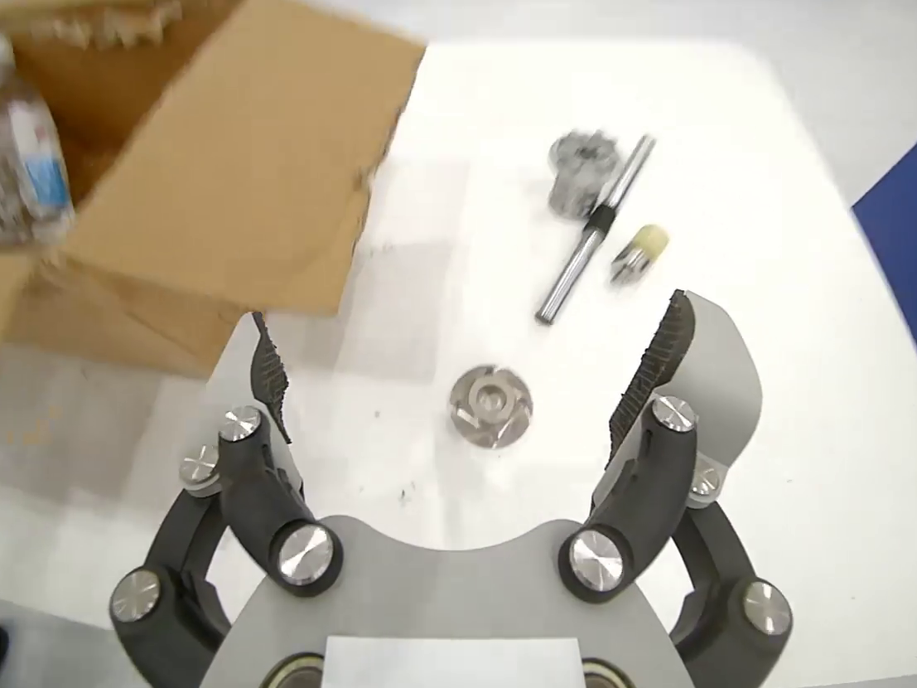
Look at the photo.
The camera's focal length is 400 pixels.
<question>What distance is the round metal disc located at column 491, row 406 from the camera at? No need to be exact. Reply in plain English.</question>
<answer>Around 271 mm.</answer>
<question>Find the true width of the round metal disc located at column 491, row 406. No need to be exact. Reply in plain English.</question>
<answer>Looks like 57 mm.</answer>
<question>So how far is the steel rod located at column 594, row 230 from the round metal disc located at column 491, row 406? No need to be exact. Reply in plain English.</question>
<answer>Approximately 161 mm.</answer>
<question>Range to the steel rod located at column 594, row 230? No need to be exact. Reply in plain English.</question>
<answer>319 mm from the camera.</answer>
